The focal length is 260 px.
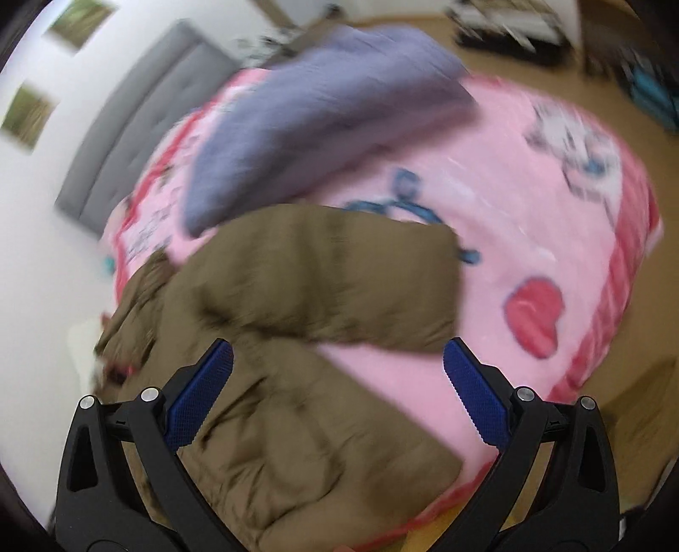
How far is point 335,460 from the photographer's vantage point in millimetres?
215

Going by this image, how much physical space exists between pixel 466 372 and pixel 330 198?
1.147ft

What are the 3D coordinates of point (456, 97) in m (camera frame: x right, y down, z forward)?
(0.161, -0.237, 0.274)

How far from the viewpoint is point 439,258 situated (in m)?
0.243

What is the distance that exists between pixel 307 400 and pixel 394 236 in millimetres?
205

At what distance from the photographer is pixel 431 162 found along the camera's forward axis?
1.082ft

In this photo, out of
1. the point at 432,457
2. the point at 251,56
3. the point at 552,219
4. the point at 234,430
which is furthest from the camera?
the point at 251,56

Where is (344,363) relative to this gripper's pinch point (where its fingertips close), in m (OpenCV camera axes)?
(0.005, 0.073, 0.162)

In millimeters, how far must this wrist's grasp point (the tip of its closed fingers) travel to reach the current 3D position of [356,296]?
144

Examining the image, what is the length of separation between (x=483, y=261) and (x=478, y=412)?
22.3 cm

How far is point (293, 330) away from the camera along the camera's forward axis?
0.966ft

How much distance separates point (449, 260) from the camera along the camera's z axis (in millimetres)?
241

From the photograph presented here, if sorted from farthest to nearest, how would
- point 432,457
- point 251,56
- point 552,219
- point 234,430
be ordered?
1. point 251,56
2. point 234,430
3. point 552,219
4. point 432,457

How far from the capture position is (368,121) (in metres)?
0.303

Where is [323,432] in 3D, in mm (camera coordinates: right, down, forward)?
(-17, 175, 238)

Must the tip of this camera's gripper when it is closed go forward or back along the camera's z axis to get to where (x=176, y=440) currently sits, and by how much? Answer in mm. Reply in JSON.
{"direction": "back", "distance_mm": 74}

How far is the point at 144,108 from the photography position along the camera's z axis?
1044 mm

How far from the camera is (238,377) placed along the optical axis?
12.27 inches

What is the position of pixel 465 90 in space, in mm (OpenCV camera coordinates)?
(173, -246, 264)

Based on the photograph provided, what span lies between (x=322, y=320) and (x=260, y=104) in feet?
1.094

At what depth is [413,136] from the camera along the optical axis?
358 millimetres

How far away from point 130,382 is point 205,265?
0.459 metres

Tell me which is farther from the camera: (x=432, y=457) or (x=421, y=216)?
(x=421, y=216)

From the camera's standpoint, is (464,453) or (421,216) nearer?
(464,453)

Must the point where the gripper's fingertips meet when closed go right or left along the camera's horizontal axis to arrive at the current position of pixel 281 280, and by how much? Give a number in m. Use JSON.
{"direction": "left", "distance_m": 0.068}

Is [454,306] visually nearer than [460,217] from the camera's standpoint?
Yes

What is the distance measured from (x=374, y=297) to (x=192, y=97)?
67.69 inches
